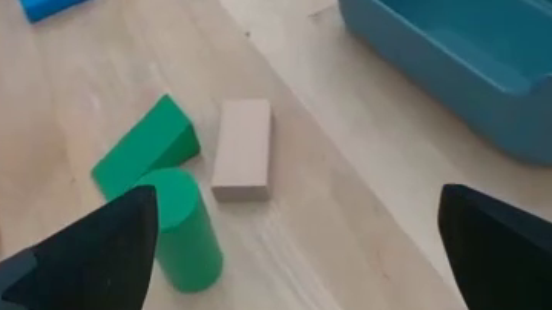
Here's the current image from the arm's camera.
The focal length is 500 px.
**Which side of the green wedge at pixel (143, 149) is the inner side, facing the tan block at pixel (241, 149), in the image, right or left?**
Right.

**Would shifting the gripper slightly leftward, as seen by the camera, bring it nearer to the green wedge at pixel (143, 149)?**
Yes.

